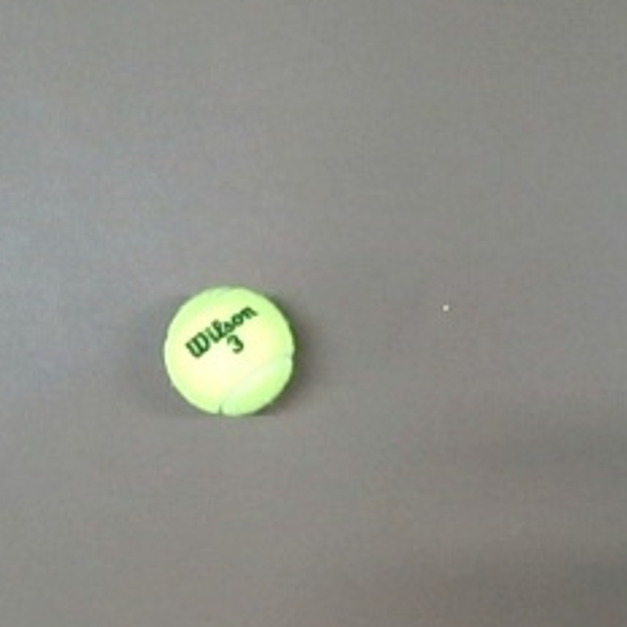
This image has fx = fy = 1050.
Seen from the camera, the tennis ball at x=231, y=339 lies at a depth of 536 mm.
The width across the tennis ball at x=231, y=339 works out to 66 mm.
